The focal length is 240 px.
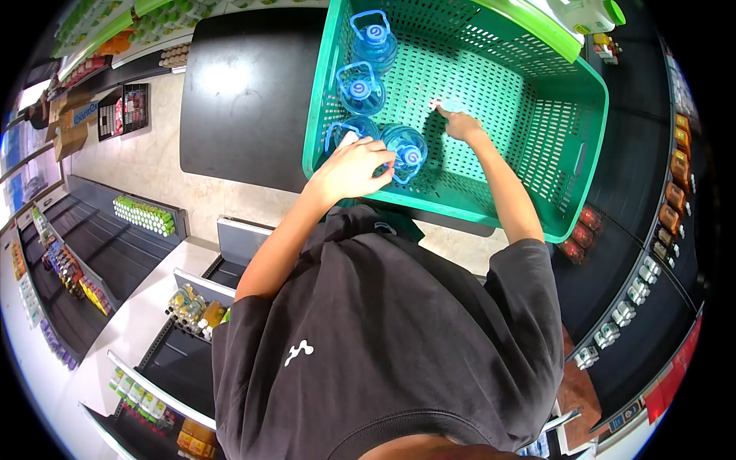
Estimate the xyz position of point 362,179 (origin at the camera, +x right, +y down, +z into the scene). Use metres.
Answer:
(0.012, -0.075, 0.360)

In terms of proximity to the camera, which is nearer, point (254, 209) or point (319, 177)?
point (319, 177)

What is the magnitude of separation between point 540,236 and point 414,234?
0.34m

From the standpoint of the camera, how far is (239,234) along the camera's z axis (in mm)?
1439

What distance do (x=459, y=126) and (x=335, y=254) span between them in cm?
39.2

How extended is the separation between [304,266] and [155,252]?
6.945ft

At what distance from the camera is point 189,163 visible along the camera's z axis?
2.281 feet

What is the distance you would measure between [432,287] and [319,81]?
1.110 ft

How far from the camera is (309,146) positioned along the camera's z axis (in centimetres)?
35.9

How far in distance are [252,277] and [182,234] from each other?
1.79 meters

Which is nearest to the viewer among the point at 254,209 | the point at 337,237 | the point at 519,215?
the point at 519,215

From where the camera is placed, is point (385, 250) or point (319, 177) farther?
point (385, 250)

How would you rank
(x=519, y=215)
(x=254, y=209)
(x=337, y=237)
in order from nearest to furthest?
(x=519, y=215)
(x=337, y=237)
(x=254, y=209)

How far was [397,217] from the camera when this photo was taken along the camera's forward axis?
26.57 inches

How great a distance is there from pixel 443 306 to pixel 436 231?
1.38 m

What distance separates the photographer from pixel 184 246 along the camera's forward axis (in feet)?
5.04

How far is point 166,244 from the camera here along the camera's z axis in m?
1.53

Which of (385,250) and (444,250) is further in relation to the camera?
(444,250)

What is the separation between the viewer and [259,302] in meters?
0.33

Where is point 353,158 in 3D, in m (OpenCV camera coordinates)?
(-0.001, -0.106, 0.349)

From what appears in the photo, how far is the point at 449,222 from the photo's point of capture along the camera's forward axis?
0.74 metres

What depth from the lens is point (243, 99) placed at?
0.60m

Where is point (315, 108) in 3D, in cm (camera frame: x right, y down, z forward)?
(-6.0, -18.4, 32.8)
